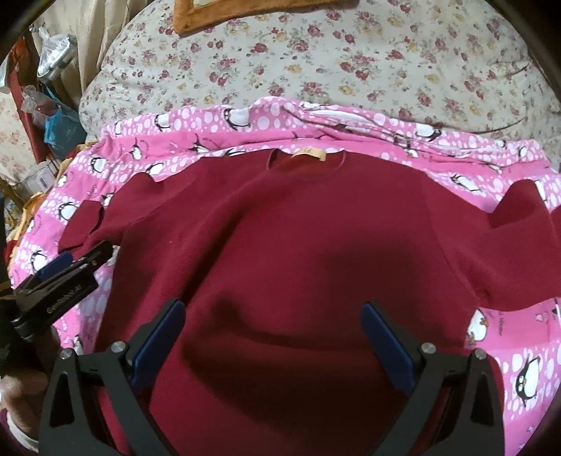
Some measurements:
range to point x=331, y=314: 13.4cm
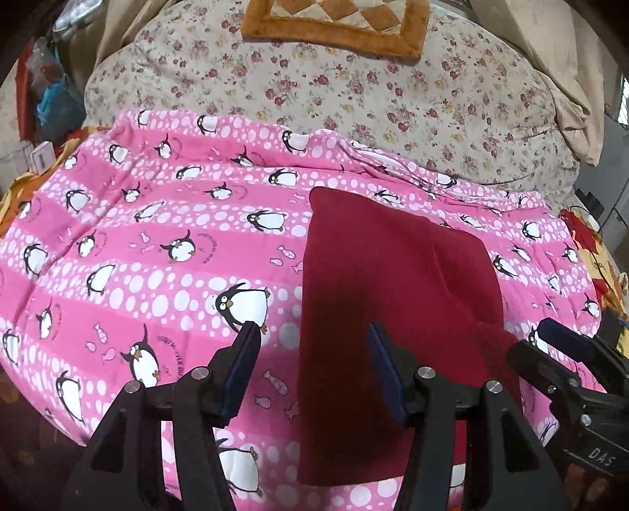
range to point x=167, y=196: 33.2cm
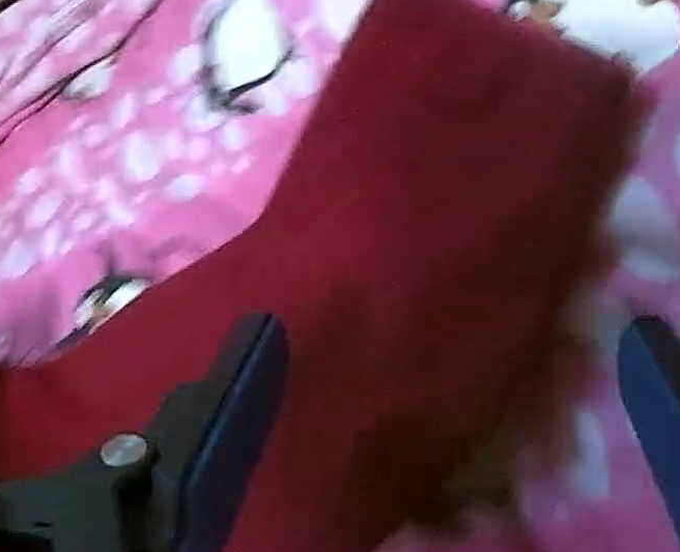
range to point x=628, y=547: 10.0cm
